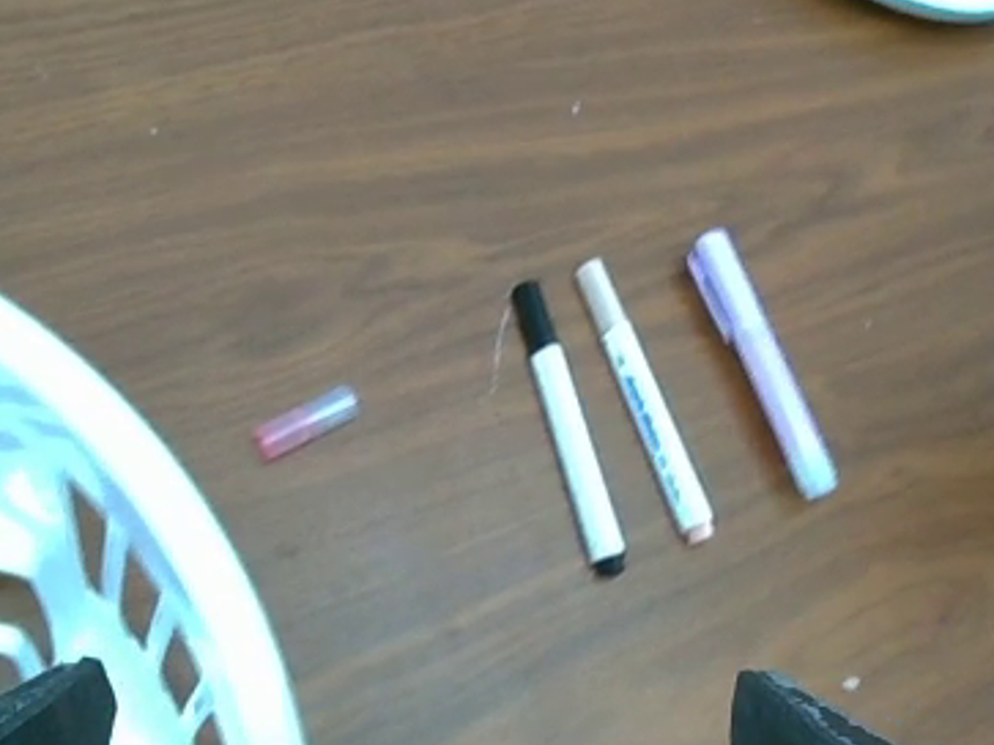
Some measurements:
<question>If the robot turned its wrist camera as little as possible so that the pink pen cap at 327,412 just slipped out of view, would it turn right or left?</question>
<answer>Right</answer>
<question>If the pink pen cap at 327,412 is struck on the side facing toward the white pen at 672,472, which way does it get knocked from the camera's view, right or left?</question>
<answer>Left</answer>
<question>Going to the white pen at 672,472 and then back again, does the gripper move leftward first, in the camera's view?</question>
<answer>No</answer>
